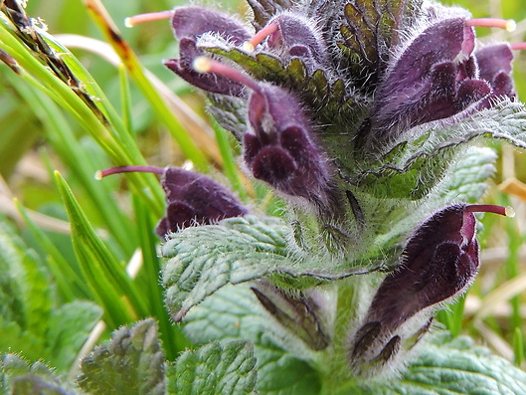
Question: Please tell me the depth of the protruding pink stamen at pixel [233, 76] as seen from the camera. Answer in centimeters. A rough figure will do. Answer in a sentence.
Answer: The z-distance from the camera to the protruding pink stamen at pixel [233, 76] is 9 centimeters.

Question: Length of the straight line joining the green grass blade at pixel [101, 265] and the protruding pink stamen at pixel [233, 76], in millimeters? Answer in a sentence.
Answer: The segment joining the green grass blade at pixel [101, 265] and the protruding pink stamen at pixel [233, 76] has a length of 39 millimeters.

